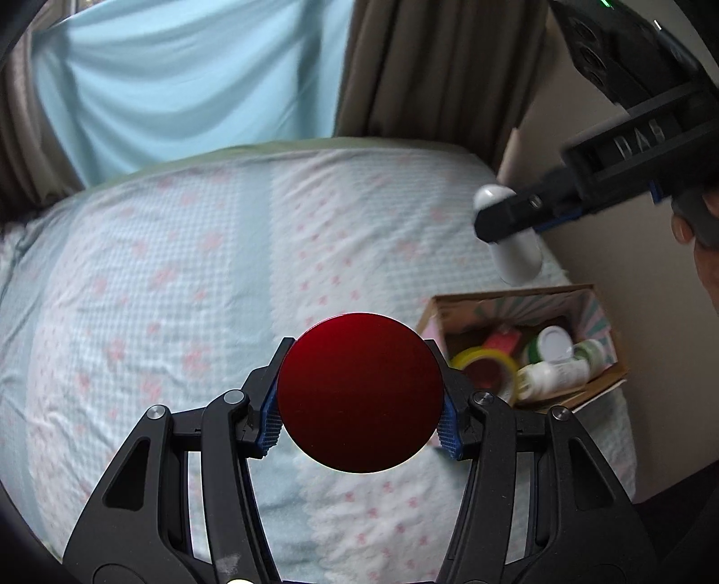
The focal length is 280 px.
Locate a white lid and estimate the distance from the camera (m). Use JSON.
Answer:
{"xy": [556, 344], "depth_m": 0.316}

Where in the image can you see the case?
(512,238)

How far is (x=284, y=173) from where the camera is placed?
600mm

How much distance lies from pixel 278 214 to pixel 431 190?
34.5cm

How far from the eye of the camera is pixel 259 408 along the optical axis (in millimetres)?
73

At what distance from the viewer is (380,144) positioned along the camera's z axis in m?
0.697

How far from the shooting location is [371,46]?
49.8 cm

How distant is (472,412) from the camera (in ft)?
0.242

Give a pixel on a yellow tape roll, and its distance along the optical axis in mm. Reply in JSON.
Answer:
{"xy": [487, 364], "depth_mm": 288}

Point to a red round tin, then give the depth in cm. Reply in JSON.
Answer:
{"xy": [360, 393], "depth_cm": 7.9}

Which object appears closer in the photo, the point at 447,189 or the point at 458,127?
the point at 447,189

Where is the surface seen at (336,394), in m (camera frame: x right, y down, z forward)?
(-0.006, 0.035, 0.078)

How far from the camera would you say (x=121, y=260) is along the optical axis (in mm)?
414

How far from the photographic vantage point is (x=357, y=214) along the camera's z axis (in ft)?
1.739

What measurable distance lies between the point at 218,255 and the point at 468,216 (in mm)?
511

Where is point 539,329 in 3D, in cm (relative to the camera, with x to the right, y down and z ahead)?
(29.8, 8.3, 37.7)

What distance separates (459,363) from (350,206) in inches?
14.64

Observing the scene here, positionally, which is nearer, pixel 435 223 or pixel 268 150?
pixel 435 223

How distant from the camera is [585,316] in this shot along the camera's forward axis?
33.9 cm

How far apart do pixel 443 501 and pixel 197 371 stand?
1.212 feet
